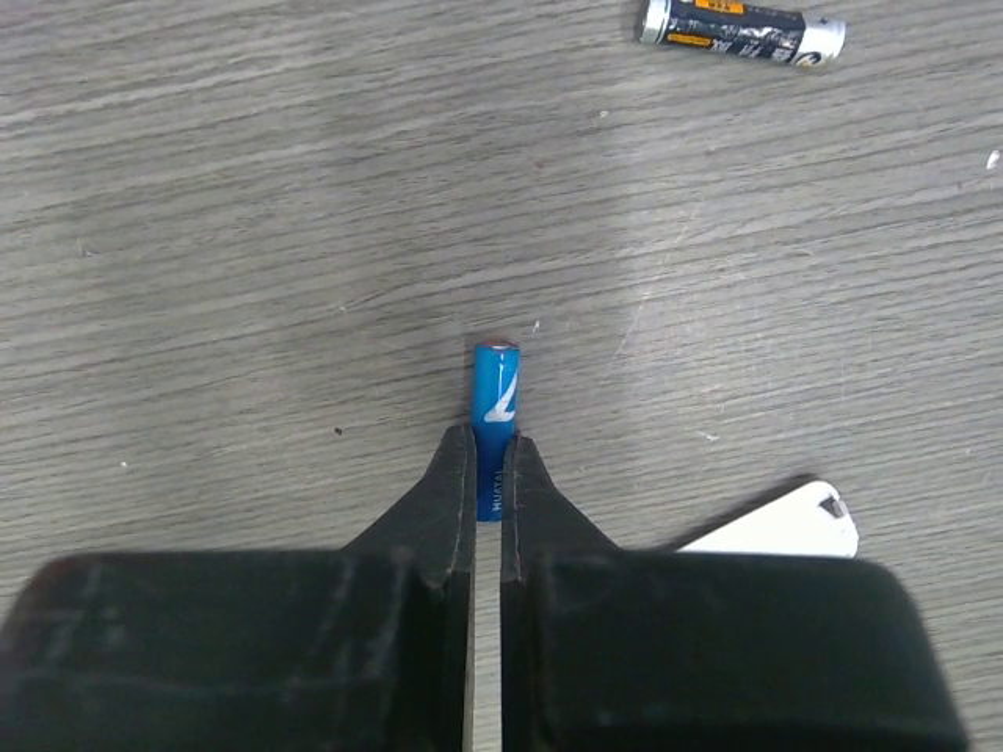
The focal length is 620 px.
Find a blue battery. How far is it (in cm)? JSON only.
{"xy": [496, 359], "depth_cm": 13.9}
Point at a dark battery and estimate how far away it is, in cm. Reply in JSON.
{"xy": [726, 27], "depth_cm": 12.3}
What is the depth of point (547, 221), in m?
0.14
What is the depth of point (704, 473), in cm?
15.7
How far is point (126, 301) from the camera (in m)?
0.14
